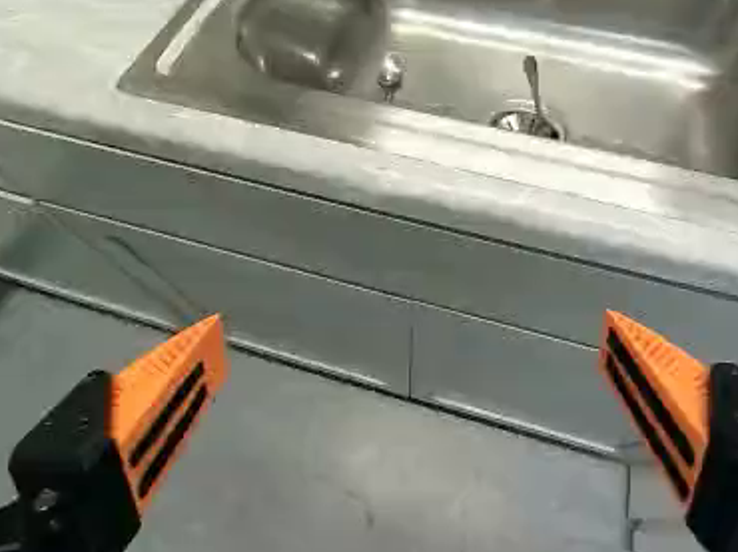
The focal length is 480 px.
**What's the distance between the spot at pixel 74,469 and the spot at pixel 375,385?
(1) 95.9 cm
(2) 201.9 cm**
1

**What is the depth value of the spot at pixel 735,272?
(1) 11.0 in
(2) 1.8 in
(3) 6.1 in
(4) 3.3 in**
1

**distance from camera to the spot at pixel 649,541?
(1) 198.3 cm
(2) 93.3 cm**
2

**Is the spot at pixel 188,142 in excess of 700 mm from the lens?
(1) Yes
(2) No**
2

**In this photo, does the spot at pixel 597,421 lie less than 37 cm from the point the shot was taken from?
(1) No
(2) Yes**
1

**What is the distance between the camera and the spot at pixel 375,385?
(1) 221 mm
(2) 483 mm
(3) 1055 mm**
3

